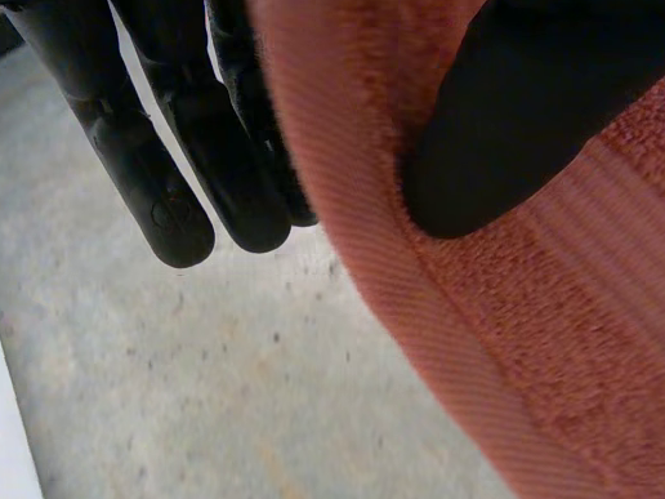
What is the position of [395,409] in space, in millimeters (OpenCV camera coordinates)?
(60, 155, 489)

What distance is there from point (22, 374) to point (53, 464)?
0.139 metres

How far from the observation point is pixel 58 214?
2.549 ft

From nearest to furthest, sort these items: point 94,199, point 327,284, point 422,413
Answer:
point 422,413, point 327,284, point 94,199

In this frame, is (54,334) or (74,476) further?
(54,334)

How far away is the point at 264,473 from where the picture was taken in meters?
0.483

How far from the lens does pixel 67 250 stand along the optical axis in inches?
28.63

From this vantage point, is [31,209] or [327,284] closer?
[327,284]

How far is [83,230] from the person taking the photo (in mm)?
743

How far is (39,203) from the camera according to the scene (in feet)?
2.642

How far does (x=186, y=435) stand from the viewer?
1.721ft

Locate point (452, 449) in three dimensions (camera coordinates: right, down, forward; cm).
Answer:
(10.9, 18.1, 45.7)

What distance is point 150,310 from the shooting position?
2.065 ft

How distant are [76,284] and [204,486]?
353mm

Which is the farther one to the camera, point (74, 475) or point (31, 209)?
point (31, 209)

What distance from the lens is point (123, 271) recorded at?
0.677 m

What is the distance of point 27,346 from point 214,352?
27.5cm

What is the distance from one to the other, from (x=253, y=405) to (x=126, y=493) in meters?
0.155

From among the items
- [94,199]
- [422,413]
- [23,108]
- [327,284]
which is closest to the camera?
[422,413]

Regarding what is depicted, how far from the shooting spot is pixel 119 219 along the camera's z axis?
73.5 cm

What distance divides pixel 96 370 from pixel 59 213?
0.306 meters

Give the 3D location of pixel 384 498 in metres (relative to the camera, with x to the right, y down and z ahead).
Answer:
(0.046, 0.222, 0.447)

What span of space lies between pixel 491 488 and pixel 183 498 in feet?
0.957
